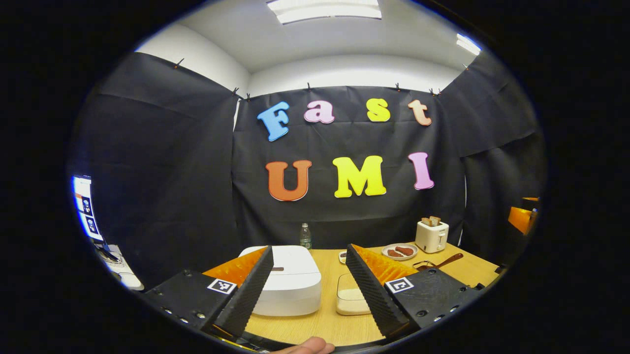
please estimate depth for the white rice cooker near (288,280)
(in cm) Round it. 28 centimetres
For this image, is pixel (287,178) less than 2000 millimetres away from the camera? yes
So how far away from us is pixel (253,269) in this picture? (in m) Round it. 0.09 metres
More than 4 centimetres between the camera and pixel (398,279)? yes
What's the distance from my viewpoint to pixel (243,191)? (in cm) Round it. 105 centimetres
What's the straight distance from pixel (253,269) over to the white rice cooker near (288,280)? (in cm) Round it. 26 centimetres
